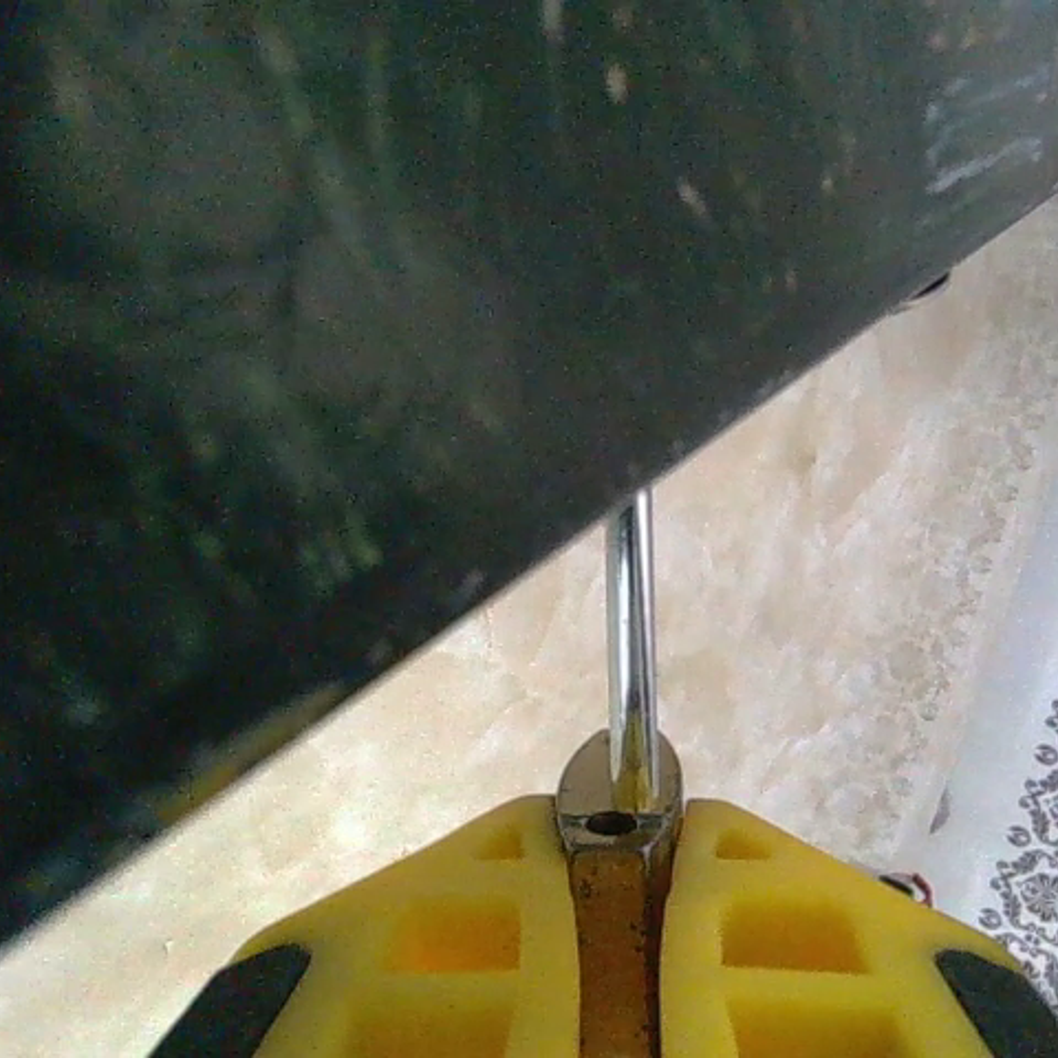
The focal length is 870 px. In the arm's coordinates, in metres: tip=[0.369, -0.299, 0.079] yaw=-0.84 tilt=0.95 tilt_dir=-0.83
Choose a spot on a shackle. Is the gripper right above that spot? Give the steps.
Shackle: at (629, 629)
Spot straight below the gripper: (273, 660)
Offset right in the picture ≈ 0.009 m
Offset up in the picture ≈ 0.021 m
Picture right, in the arm's axes = (cos(yaw), sin(yaw)) = (cos(-0.84), sin(-0.84)) = (0.667, -0.745)
Picture up, in the arm's axes = (-sin(yaw), cos(yaw)) = (0.745, 0.667)
Move = offset right × picture right + offset up × picture up = 0.009 × (0.667, -0.745) + 0.021 × (0.745, 0.667) = (0.022, 0.007) m
Goal = tip + move = (0.369, -0.299) + (0.022, 0.007) = (0.391, -0.292) m
Distance to move = √(0.022² + 0.007²) = 0.023 m
Lined up (within 0.02 m)? 0.023 ≥ 0.02, so no
